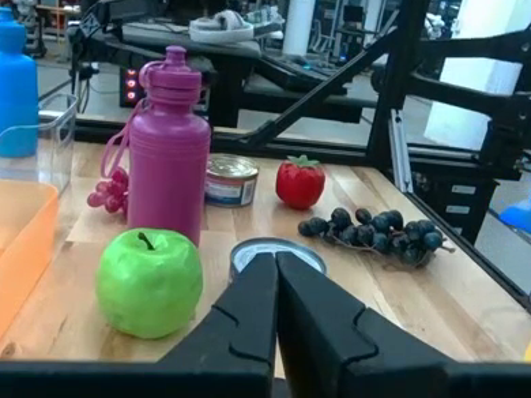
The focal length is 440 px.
Would the purple bottle at (169,132) survive a crop that discards the right half of the image?
Yes.
With x growing to the right, is centre_x minus the glossy green apple's x greater than zero?
Yes.
Reading the image from its top edge downward, does the purple bottle at (169,132) come before the glossy green apple?
Yes.
If you crop this photo a little at a time from the bottom edge, which of the purple bottle at (169,132) or the glossy green apple gets cut off first?
The glossy green apple.
